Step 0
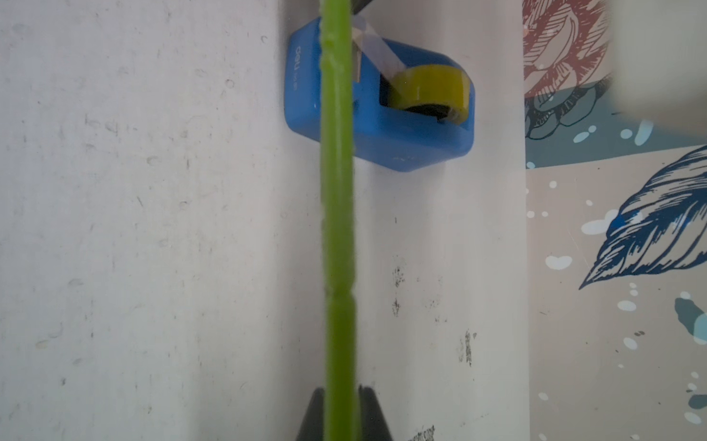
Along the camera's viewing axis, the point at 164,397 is 132mm out.
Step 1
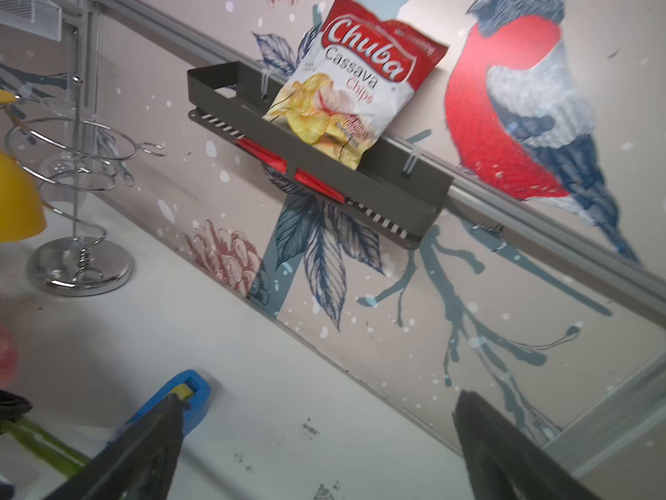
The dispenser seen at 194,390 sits 388mm from the camera.
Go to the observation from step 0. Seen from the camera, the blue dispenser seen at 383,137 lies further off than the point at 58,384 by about 69mm.
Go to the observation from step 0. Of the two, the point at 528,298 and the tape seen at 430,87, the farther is the point at 528,298.
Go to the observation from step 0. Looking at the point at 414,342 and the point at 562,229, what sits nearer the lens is the point at 414,342.
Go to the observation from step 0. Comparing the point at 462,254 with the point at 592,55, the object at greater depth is the point at 592,55.
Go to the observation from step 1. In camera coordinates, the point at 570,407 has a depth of 507mm.
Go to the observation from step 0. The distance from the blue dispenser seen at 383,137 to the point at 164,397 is 154mm.
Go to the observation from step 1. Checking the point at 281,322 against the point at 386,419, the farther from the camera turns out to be the point at 281,322.
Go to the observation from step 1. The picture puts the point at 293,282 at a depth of 630mm.
